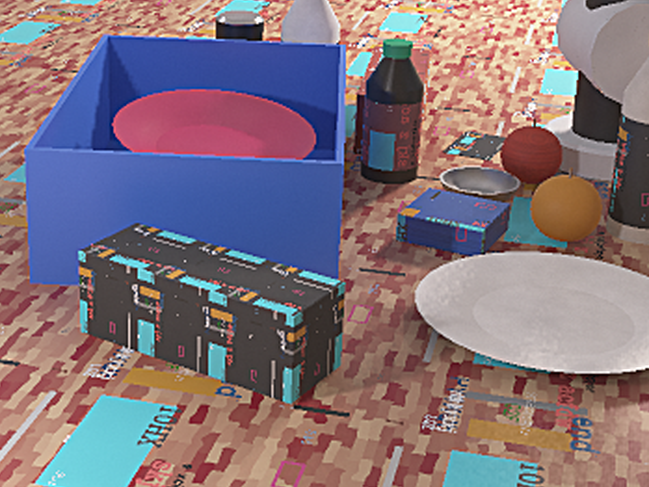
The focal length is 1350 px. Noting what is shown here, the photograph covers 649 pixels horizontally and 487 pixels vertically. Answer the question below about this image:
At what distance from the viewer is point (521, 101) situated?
1.689 m

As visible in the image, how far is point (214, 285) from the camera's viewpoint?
982 millimetres

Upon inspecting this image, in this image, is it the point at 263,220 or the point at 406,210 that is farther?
the point at 406,210

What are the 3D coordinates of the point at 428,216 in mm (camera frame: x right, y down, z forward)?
(95, -25, 1244)

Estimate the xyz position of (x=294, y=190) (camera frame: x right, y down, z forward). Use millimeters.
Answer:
(-24, -43, 1098)

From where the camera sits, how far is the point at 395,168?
1389mm

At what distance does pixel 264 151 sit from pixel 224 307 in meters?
0.363

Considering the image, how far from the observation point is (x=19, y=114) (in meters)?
1.559

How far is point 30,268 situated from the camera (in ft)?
3.706

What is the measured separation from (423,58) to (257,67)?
0.245 m

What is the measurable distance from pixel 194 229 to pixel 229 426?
0.228m

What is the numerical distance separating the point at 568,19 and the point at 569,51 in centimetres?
3.4

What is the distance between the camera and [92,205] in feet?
3.629

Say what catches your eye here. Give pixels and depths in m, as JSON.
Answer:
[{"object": "card", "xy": [476, 145], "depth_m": 1.519}, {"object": "box", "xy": [452, 222], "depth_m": 1.234}]

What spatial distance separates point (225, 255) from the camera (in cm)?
103.3

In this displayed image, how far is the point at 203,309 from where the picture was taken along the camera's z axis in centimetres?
98.2
